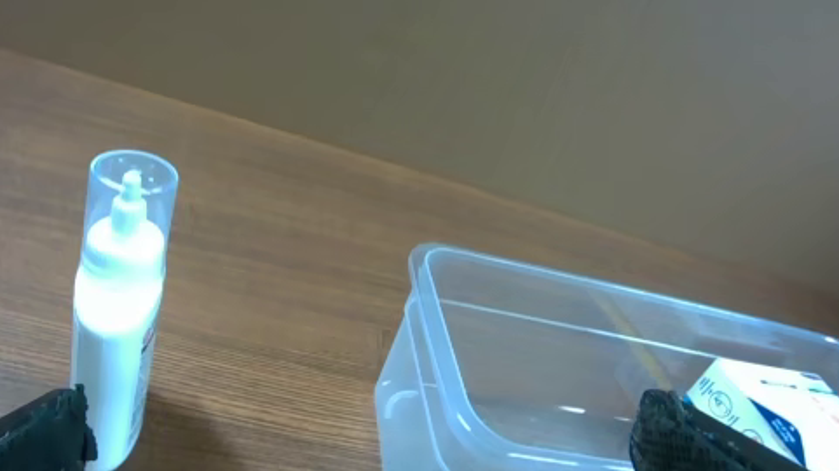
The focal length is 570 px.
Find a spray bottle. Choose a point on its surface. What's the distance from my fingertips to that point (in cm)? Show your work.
Where the fingertips would meet: pixel (359, 418), depth ≈ 9.5 cm
Spray bottle: pixel (121, 330), depth ≈ 19.7 cm
Forward = object depth - fingertip depth = 19.7 - 9.5 = 10.2 cm
Right of the fingertips ≈ -8.4 cm
Down from the fingertips ≈ 0.5 cm
Total distance = √(forward² + right² + down²) = √(10.2² + (-8.4)² + 0.5²) = 13.2 cm
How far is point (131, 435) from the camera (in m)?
0.245
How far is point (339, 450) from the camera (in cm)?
29.1
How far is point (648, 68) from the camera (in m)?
0.572
